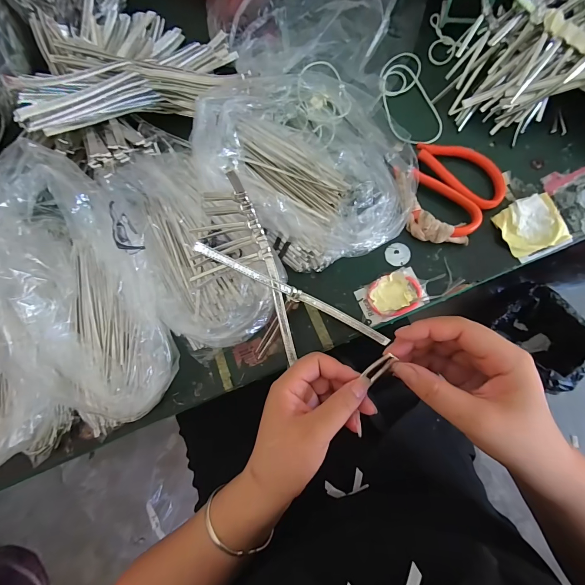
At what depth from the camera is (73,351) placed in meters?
0.300

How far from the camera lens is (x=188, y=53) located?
35.1cm

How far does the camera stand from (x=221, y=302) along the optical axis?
31.6cm

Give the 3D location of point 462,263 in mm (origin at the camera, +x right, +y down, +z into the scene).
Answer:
(169, -29, 305)

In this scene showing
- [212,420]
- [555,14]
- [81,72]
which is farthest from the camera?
[212,420]

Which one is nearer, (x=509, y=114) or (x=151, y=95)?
(x=509, y=114)

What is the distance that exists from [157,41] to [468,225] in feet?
1.412

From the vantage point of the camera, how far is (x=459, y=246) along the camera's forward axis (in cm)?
30.7

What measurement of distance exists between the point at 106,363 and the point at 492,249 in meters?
0.399

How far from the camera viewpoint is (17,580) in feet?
2.994

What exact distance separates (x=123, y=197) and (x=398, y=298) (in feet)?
1.000

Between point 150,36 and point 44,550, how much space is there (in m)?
1.467

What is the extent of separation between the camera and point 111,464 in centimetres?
94.7

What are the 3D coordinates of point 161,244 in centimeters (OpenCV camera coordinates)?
(-14.0, -5.1, 32.9)

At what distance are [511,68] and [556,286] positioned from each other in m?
0.716

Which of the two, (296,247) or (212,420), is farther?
(212,420)

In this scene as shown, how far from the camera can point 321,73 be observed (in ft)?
1.158

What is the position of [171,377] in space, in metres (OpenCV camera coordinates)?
(-0.117, 0.082, 0.297)

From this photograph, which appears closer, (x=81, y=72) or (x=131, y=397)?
(x=131, y=397)

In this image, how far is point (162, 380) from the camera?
0.287 metres

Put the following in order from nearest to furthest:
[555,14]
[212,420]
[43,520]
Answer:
[555,14] → [212,420] → [43,520]

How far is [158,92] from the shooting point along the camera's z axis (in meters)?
0.342

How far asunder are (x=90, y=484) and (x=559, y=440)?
3.890ft
